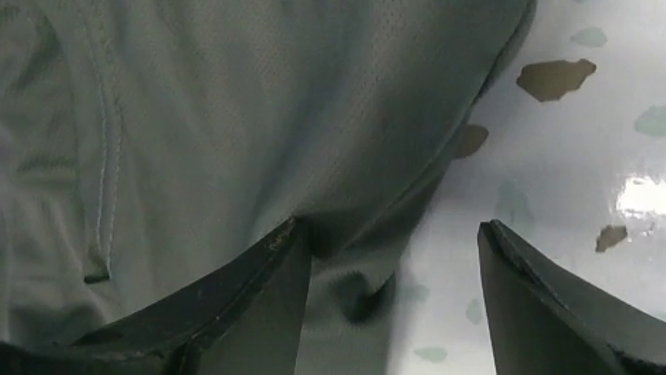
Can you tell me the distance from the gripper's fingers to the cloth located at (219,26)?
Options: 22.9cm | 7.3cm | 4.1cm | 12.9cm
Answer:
7.3cm
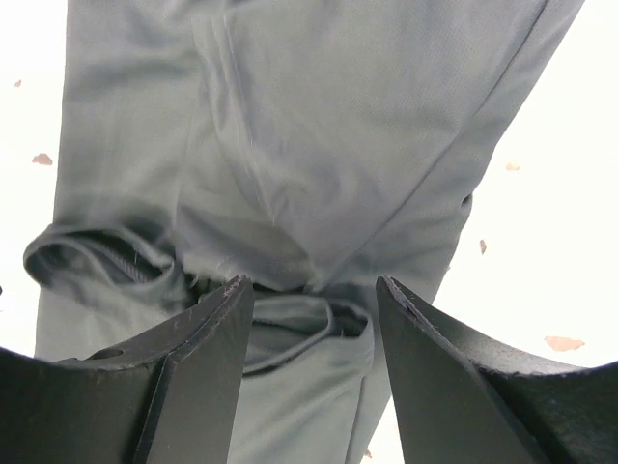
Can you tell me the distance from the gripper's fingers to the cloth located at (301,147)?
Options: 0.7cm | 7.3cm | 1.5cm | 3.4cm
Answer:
7.3cm
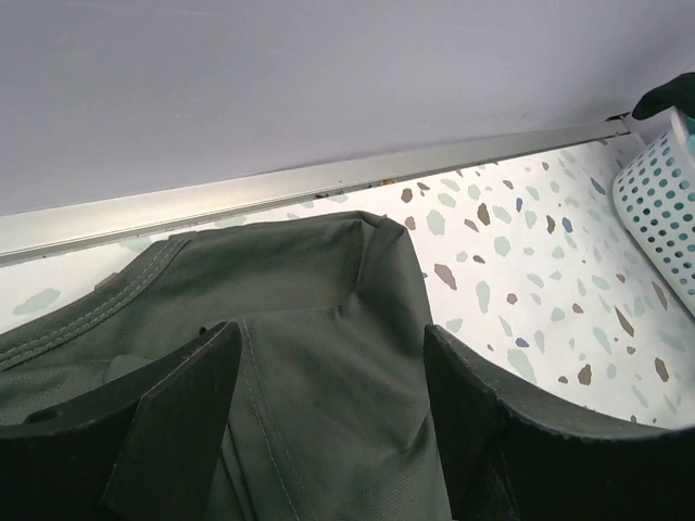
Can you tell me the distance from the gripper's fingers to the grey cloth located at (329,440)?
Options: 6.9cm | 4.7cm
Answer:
6.9cm
